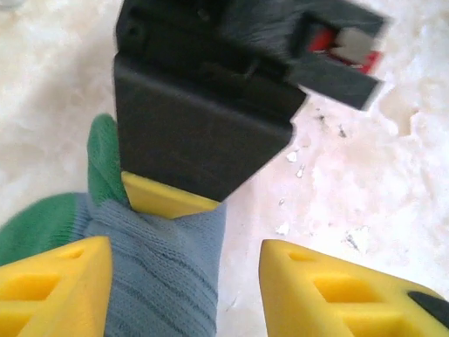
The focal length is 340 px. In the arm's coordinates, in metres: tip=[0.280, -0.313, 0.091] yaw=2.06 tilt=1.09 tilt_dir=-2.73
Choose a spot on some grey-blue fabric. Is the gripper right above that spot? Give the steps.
Grey-blue fabric: pixel (162, 268)
Going straight down, the gripper lands at: (172, 285)
Gap right in the picture ≈ -0.004 m
Gap up in the picture ≈ 0.005 m
Picture right, in the arm's axes = (cos(yaw), sin(yaw)) = (cos(2.06), sin(2.06)) = (-0.470, 0.883)
Picture up, in the arm's axes = (-sin(yaw), cos(yaw)) = (-0.883, -0.470)
Move = gap right × picture right + gap up × picture up = -0.004 × (-0.470, 0.883) + 0.005 × (-0.883, -0.470) = (-0.003, -0.006) m
Goal = tip + move = (0.280, -0.313) + (-0.003, -0.006) = (0.277, -0.319) m
Length of the move = √((-0.003)² + (-0.006)²) = 0.007 m
Lined up (within 0.02 m)? 0.007 < 0.02, so yes
